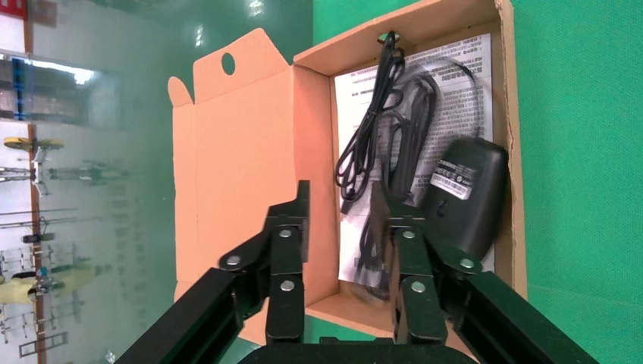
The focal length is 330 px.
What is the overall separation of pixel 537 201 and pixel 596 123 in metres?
0.055

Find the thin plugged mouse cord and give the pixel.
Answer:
[368,121]

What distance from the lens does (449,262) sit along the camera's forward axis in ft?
0.356

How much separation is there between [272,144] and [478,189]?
0.609ft

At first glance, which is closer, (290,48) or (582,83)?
(582,83)

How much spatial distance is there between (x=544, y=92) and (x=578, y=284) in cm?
12.0

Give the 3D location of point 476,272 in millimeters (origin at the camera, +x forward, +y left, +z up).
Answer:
(104, -49, -27)

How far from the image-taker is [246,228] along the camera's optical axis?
0.349 m

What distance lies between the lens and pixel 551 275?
0.685 ft

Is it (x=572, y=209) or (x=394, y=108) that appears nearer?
(x=572, y=209)

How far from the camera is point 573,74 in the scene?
195 millimetres

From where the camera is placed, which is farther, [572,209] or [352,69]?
[352,69]

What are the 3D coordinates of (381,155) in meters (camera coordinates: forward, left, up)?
(0.272, -0.048, 0.025)

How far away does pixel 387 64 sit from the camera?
0.811 feet

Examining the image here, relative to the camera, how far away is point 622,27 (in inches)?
7.11

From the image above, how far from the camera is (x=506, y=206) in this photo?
21.8 cm

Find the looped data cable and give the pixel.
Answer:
(409,144)

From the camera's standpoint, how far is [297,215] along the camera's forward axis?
0.438 feet

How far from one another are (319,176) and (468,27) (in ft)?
0.543
